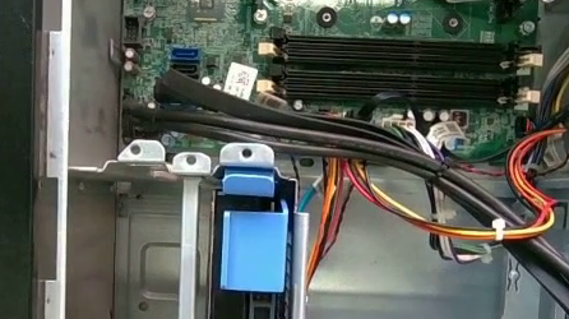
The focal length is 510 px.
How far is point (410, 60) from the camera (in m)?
0.295
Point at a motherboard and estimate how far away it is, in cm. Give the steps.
Position in the image: (311, 12)
Edges: (125, 16), (535, 40)
Size in the image = sqrt((535 - 125)**2 + (40 - 16)**2) = 411 px
Real size ~ 24.1 cm
Distance = focal length * real size / size in the image = 510 * 24.1 / 411 = 29.9 cm
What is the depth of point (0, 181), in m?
0.149
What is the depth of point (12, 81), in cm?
14.7
